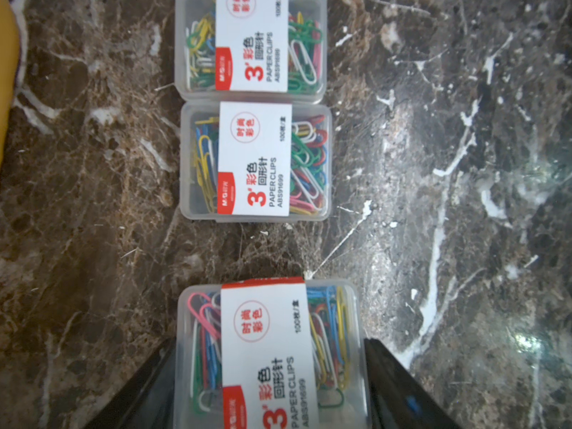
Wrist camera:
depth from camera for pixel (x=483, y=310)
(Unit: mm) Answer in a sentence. The range from the camera to pixel (x=483, y=310) is 147mm.
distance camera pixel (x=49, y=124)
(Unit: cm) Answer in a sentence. Relative to the camera, pixel (x=49, y=124) sits at a depth of 12.0cm.
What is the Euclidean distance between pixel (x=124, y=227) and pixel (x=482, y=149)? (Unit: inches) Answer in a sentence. The distance of pixel (x=124, y=227) from pixel (x=482, y=149) is about 8.1in.
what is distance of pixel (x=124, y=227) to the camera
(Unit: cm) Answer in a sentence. Looking through the camera, pixel (x=124, y=227) is about 12.5cm away.
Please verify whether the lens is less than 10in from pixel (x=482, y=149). yes
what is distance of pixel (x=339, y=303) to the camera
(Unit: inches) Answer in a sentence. Pixel (x=339, y=303) lies at roughly 3.7in from the camera.
